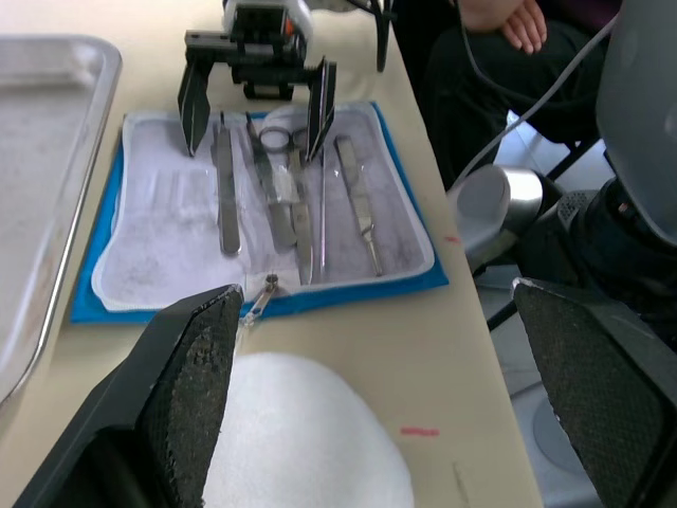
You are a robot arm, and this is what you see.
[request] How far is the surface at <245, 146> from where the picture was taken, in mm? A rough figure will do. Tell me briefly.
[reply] Around 281 millimetres.
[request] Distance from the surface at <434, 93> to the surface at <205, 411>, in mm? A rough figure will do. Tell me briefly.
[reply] roughly 848 millimetres
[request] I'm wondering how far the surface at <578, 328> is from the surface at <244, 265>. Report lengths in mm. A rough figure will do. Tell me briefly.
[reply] approx 172 millimetres
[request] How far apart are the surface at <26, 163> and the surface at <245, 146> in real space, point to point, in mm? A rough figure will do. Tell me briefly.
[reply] The distance is about 148 millimetres.
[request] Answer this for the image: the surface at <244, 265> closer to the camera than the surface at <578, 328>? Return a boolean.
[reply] False
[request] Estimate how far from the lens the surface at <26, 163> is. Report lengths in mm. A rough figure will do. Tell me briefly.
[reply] 276 millimetres.
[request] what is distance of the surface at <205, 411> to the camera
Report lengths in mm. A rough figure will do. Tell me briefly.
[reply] Looks like 76 millimetres.
